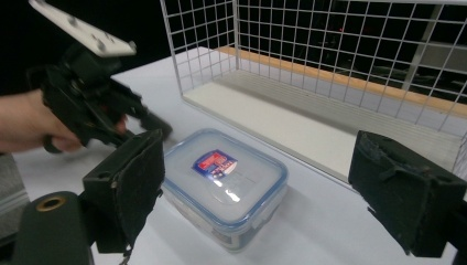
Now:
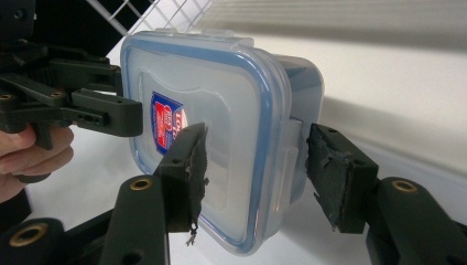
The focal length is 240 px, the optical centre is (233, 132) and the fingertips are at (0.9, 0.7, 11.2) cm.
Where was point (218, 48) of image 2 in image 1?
[283, 79]
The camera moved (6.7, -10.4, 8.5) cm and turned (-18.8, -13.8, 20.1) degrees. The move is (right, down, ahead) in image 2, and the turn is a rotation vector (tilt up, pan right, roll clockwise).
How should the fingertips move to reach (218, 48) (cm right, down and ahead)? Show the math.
In image 1: (283, 79)
Lens distortion: small
Without the rotation = (283, 79) rotated by (18.8, 13.8, -20.1) degrees = (317, -51)
Parallax in x = 317 - 218 = 99 px
Pixels from centre = 317 - 233 = 84 px
Depth = (focal length * move right - pixels from centre * move ahead) / parallax = (240 * 6.7 - 84 * 8.5) / 99 = (1608 - 714) / 99 = 894 / 99 = 9.0 cm
Right of the camera = (x - centre x) * depth / focal length = (218 - 233) * 9.0 / 240 = -0.6 cm
Down from the camera = (y - centre y) * depth / focal length = (48 - 132) * 9.0 / 240 = -3.1 cm
Offset = (right, down, depth) - fingertips = (-0.6, -3.1, 9.0) - (0.9, 0.7, 11.2) = (-1.5, -3.8, -2.2) cm
Between the fingers? no
